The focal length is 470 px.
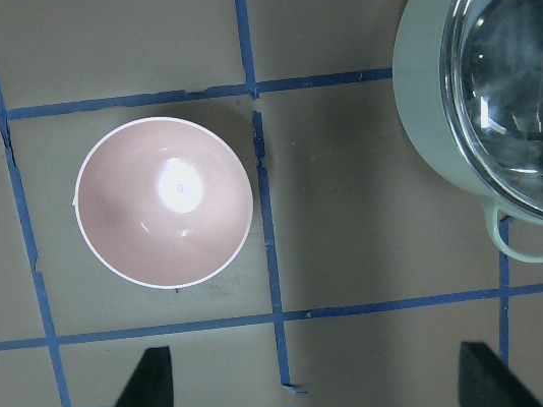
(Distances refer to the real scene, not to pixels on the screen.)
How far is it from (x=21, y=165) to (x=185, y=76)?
18.2 centimetres

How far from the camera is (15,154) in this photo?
1.488ft

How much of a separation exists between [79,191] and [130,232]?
0.072 metres

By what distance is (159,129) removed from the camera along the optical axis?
409mm

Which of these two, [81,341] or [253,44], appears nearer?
[253,44]

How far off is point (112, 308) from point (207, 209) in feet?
0.497

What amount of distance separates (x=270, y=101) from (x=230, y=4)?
9.4cm

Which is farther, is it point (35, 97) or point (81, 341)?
point (81, 341)

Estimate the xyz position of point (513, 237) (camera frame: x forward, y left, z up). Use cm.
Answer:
(48.1, -24.8, -3.5)

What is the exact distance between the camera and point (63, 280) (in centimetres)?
48.7

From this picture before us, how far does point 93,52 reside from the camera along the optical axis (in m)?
0.431

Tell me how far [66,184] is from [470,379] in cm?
42.0

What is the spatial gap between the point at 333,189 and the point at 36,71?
0.989 feet

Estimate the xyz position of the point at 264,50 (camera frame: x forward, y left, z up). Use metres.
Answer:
(0.432, 0.006, 0.142)

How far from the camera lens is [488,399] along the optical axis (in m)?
0.126

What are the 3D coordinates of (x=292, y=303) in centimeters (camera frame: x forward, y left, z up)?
(49.6, -2.2, -10.5)

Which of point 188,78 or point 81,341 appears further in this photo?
point 81,341

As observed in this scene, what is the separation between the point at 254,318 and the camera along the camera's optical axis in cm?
50.0

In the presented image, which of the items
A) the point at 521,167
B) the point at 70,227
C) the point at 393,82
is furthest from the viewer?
the point at 70,227

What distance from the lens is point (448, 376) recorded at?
0.521 metres

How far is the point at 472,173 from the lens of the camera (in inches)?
13.39

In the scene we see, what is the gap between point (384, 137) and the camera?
454 mm

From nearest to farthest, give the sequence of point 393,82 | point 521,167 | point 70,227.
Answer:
point 521,167 → point 393,82 → point 70,227
